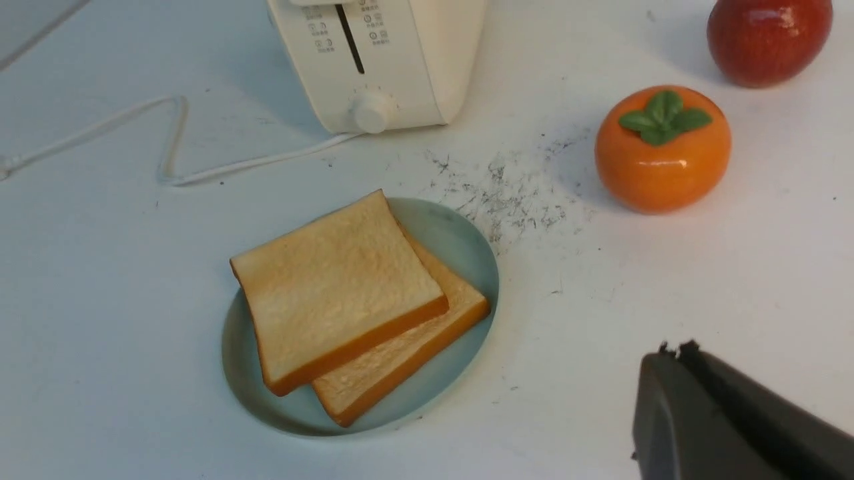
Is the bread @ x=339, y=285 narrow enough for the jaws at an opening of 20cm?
yes
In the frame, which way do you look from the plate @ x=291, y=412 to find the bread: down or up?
up
